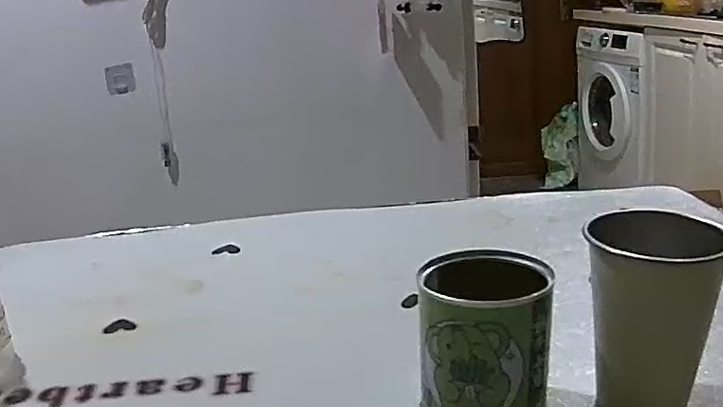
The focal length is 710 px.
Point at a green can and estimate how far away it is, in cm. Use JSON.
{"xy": [485, 348], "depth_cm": 34.1}
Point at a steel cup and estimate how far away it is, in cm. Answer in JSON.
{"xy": [656, 320], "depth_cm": 32.3}
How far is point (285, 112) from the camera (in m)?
1.30
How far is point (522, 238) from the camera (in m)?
0.63
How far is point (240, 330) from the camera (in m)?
0.51
